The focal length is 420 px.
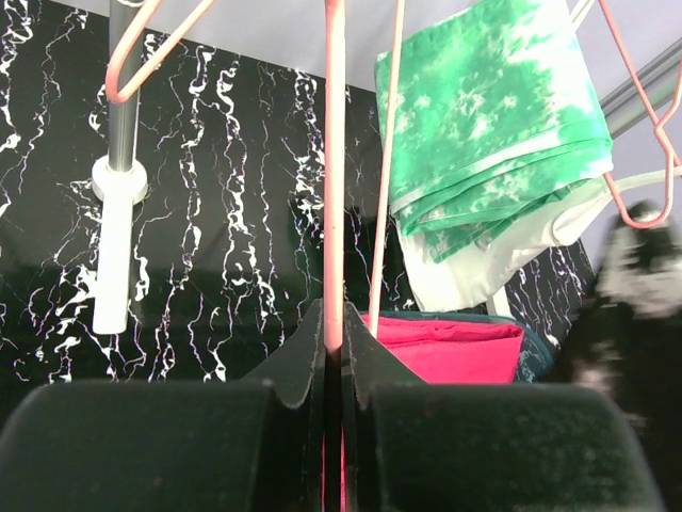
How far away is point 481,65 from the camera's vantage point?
1.384 ft

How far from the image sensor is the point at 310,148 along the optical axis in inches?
25.59

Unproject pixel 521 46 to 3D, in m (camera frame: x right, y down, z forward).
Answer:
(0.169, -0.201, 0.388)

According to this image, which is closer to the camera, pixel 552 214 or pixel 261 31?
pixel 552 214

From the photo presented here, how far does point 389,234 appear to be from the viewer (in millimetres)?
643

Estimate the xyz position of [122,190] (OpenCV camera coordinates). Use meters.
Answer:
(-0.251, -0.079, 0.470)

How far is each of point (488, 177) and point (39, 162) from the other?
0.496 metres

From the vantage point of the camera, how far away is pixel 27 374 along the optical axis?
0.385 metres

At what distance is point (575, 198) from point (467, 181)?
12.3 centimetres

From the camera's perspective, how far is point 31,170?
462mm

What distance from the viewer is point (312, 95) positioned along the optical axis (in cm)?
70.2

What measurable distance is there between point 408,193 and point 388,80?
5.57 inches

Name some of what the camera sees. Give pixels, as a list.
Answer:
- empty pink hanger [335,214]

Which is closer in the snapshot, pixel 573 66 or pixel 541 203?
pixel 573 66

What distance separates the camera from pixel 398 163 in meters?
0.506

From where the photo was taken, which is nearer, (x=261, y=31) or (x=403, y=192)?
(x=403, y=192)

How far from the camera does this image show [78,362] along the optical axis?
40.6 cm

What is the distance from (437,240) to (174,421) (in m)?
0.634
